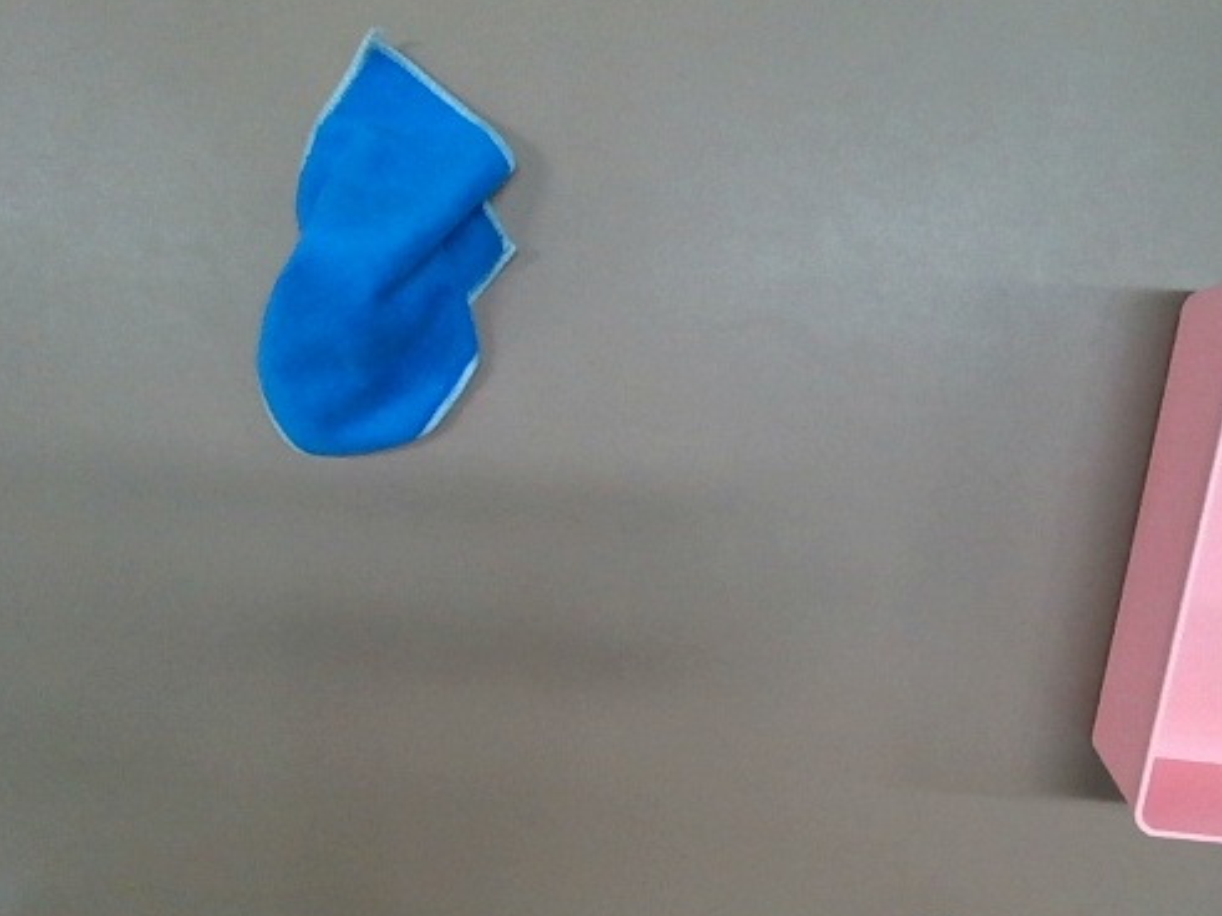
Find the blue cloth seen at 382,297 in the image. Is the pink bin seen at 1138,611 to the right or left of it? Answer in JSON. Answer: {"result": "right"}
Looking at the gripper camera image, is the blue cloth seen at 382,297 narrower than 0.2 metres? Answer in JSON. Answer: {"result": true}
Regarding the picture, is the blue cloth seen at 382,297 down or up from the pink bin seen at 1138,611? Answer in JSON. Answer: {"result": "up"}
